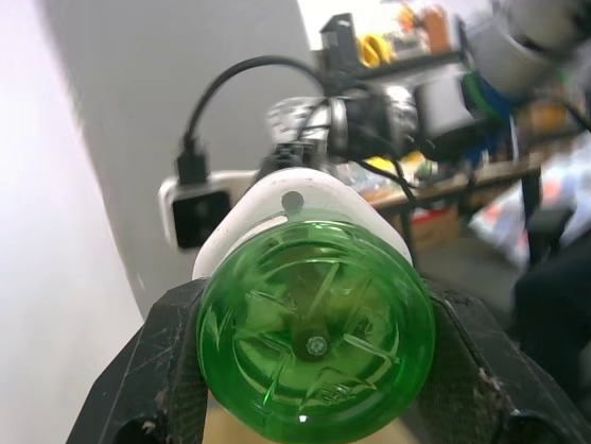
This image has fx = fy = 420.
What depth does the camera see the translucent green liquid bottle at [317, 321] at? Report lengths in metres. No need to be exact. 0.08 metres.
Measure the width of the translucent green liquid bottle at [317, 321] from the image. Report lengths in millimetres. 42 millimetres.
